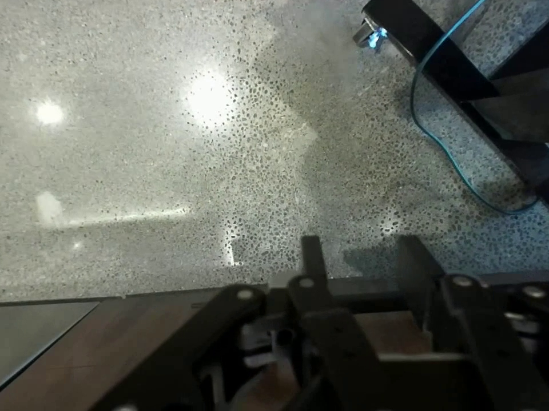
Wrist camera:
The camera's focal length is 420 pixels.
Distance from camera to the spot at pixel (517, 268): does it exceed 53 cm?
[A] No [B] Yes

[B]

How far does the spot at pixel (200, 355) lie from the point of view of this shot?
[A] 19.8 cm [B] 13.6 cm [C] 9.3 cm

[C]

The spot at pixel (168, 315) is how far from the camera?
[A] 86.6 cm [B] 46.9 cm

[A]

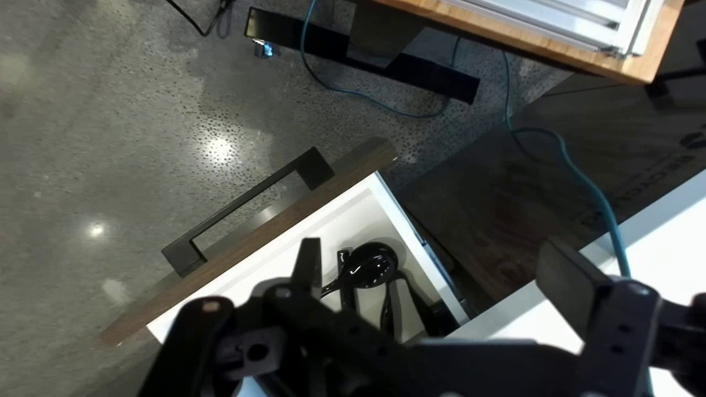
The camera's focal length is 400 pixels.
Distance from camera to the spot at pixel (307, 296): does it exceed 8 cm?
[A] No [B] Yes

[B]

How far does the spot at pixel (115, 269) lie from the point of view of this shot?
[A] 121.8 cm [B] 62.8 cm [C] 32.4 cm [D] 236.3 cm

[A]

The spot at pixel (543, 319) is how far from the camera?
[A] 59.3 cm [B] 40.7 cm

[B]

